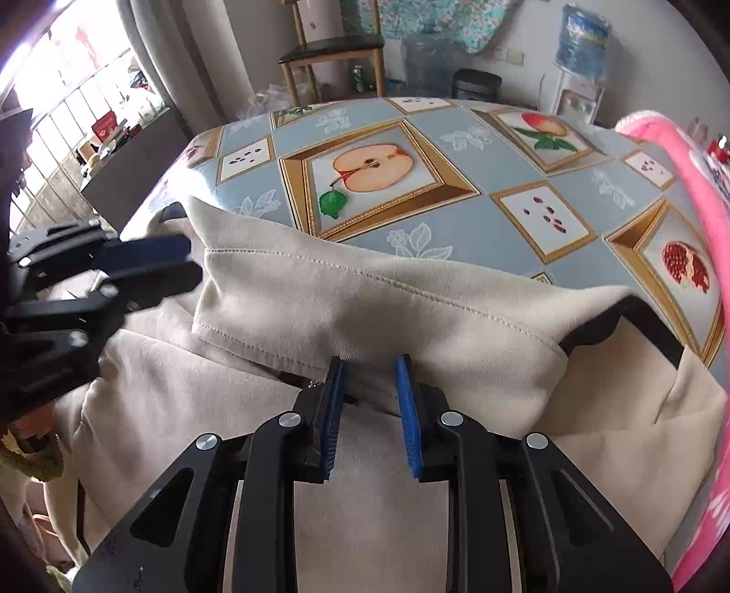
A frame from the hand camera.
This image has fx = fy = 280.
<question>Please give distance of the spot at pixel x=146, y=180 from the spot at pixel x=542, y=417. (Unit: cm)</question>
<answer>151.9 cm</answer>
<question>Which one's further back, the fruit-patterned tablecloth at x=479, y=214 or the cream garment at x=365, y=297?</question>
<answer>the fruit-patterned tablecloth</answer>
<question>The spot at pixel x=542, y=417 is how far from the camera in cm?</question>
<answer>11.6 cm</answer>
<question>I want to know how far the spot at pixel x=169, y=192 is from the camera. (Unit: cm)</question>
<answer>26.6 cm</answer>
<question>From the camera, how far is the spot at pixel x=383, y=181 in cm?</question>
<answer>21.7 cm</answer>
